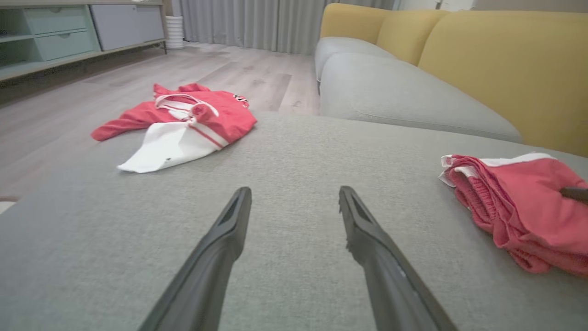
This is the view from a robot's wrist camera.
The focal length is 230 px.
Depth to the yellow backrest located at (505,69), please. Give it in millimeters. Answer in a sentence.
The distance between the lens and the yellow backrest located at (505,69) is 784 mm.
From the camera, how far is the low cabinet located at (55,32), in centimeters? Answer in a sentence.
In this image, the depth of the low cabinet located at (55,32) is roughly 134.8 cm.
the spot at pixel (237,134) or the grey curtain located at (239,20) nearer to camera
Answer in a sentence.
In the depth comparison of the spot at pixel (237,134) and the grey curtain located at (239,20), the closer one is the spot at pixel (237,134).
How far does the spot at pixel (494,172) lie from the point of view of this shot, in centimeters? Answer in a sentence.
The spot at pixel (494,172) has a depth from the camera of 22.7 cm.
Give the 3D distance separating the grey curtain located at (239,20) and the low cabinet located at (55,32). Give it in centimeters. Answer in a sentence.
The estimated distance from the low cabinet located at (55,32) to the grey curtain located at (239,20) is 248.1 cm.
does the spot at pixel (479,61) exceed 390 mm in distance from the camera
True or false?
True
